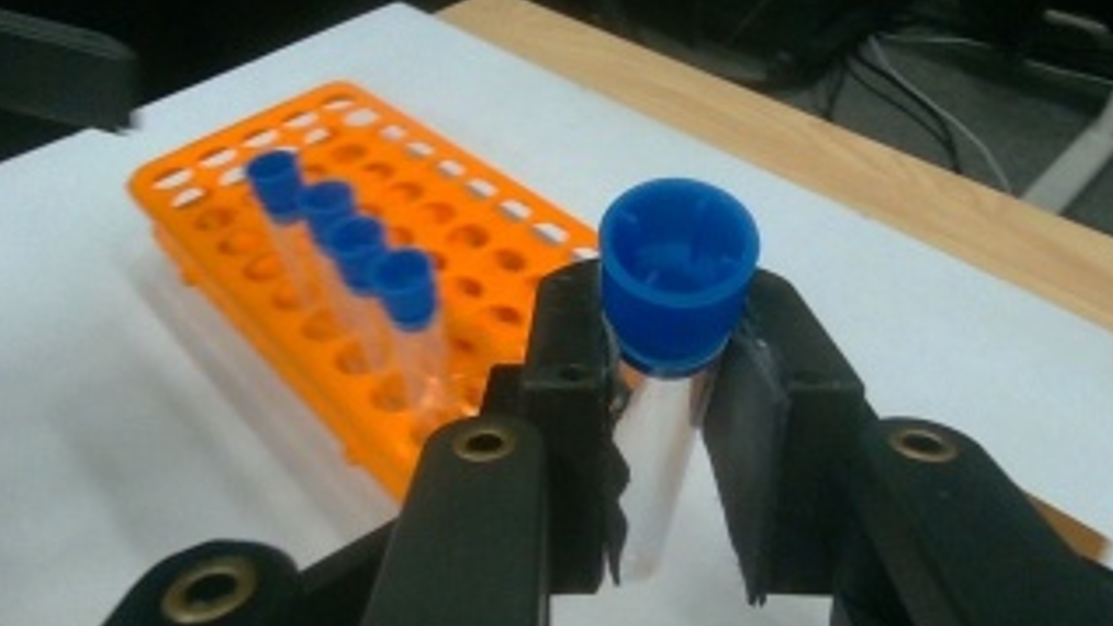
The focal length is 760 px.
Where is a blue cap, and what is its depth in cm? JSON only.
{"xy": [705, 232], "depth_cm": 7.8}
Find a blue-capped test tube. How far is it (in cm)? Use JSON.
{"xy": [400, 271], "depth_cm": 19.6}
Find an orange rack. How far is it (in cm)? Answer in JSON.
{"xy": [498, 239], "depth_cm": 31.0}
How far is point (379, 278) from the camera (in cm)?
19.3
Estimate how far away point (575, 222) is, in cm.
31.5
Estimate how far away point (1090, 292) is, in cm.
37.5
